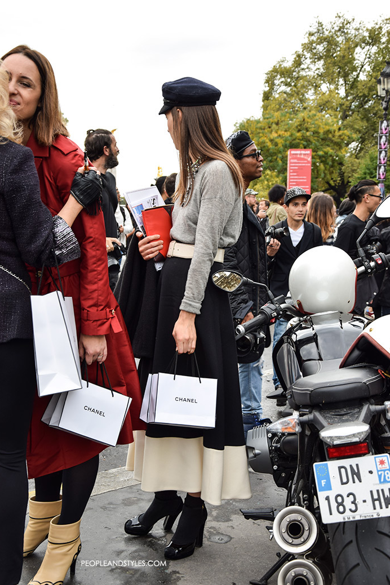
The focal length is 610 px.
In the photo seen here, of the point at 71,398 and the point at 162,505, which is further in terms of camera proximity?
the point at 162,505

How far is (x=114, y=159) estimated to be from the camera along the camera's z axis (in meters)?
5.38

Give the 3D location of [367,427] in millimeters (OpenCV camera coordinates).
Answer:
(542, 424, 1905)

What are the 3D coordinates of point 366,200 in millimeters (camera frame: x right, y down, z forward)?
(1659, -888, 5867)

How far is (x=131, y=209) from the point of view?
291cm

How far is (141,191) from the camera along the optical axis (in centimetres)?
295

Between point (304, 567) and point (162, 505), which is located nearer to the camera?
point (304, 567)

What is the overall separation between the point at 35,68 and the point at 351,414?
173 cm

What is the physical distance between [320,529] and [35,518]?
1.32 meters

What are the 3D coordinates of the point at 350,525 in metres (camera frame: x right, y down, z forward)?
(0.49, 0.74, 1.92)

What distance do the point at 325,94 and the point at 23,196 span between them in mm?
40321

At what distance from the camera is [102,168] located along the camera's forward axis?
5274mm

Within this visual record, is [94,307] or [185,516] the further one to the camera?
[185,516]

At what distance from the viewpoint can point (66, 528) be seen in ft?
8.18

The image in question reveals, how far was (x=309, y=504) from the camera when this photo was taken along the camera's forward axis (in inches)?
87.5

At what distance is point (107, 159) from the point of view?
17.5 feet

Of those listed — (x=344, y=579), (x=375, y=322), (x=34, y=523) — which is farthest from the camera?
(x=34, y=523)

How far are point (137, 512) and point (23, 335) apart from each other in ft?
5.26

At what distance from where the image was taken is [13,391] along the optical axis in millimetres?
2158

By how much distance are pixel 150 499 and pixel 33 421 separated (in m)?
1.33

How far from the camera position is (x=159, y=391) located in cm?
265

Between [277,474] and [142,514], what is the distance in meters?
0.86

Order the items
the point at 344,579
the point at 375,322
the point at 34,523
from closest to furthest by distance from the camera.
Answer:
the point at 344,579 → the point at 375,322 → the point at 34,523
